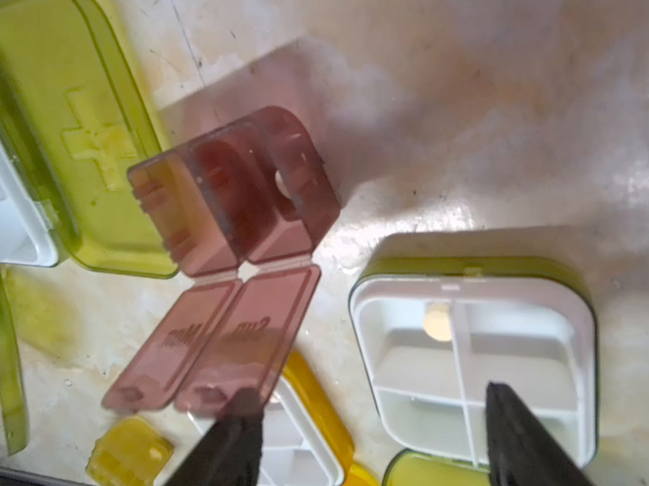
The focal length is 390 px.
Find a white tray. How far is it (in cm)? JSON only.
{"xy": [522, 323], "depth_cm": 11.1}
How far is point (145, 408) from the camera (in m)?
0.091
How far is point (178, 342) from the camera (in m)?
0.106
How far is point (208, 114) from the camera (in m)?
0.128
